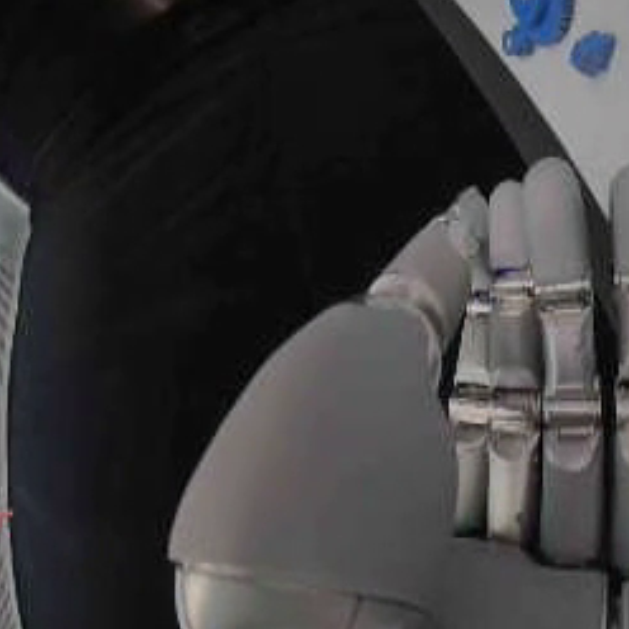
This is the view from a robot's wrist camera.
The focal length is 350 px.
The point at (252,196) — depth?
Around 0.922m
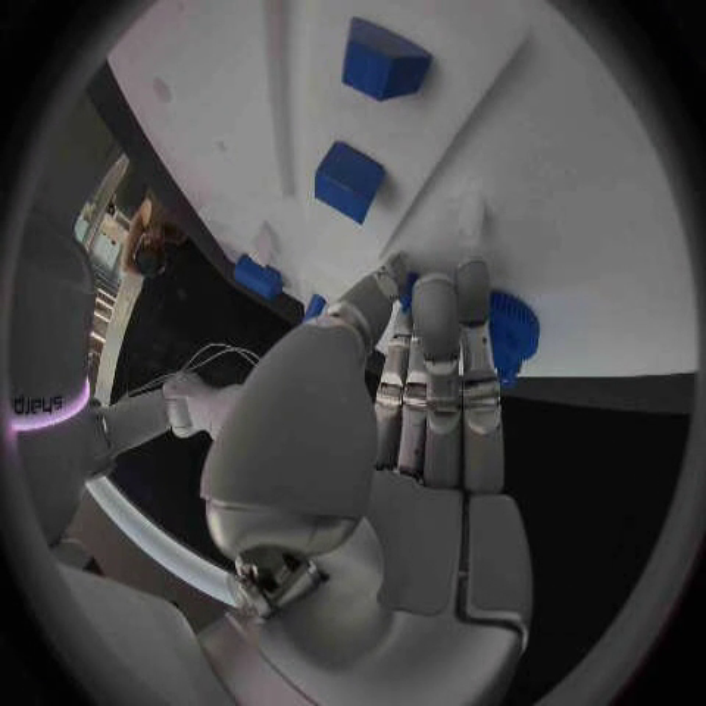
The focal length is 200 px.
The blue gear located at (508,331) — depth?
Around 0.097m
